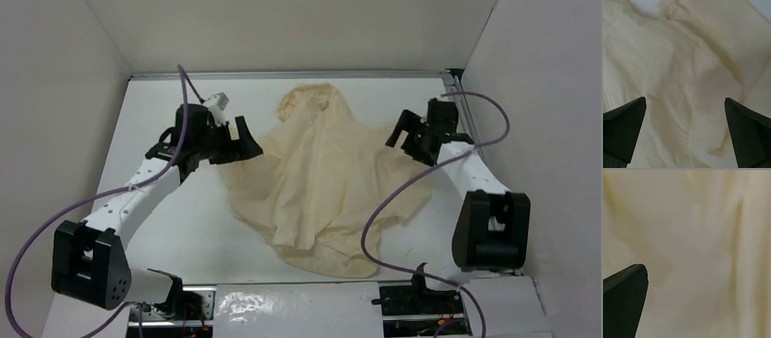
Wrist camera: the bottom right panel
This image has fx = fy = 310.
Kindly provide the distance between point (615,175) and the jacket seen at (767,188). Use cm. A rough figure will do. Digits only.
16
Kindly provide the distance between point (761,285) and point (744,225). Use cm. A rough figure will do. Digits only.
7
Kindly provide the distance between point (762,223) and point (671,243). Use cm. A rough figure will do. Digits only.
11
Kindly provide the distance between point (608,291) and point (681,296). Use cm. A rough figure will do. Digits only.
18
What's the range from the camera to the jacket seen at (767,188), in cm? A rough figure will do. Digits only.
33
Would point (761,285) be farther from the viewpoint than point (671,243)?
yes
